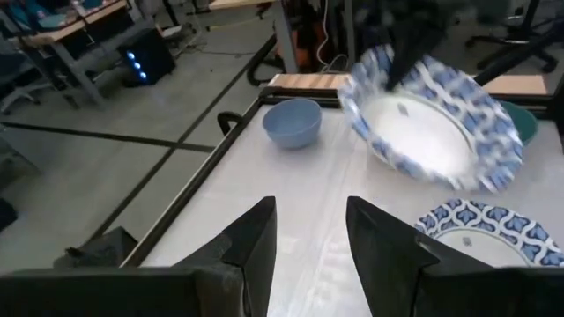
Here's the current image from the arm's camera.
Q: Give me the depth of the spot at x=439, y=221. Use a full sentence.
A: The z-distance from the camera to the spot at x=439, y=221 is 0.45 meters.
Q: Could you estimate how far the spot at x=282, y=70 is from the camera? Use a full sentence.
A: Relative to the camera, the spot at x=282, y=70 sits at a depth of 3.08 meters.
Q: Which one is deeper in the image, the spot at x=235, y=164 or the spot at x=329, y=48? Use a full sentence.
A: Between the spot at x=329, y=48 and the spot at x=235, y=164, the object deeper in the scene is the spot at x=329, y=48.
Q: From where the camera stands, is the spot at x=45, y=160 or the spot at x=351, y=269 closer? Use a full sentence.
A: Between the spot at x=351, y=269 and the spot at x=45, y=160, the nearer to the camera turns out to be the spot at x=351, y=269.
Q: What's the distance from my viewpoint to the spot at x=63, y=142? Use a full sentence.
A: The depth of the spot at x=63, y=142 is 2.99 meters.
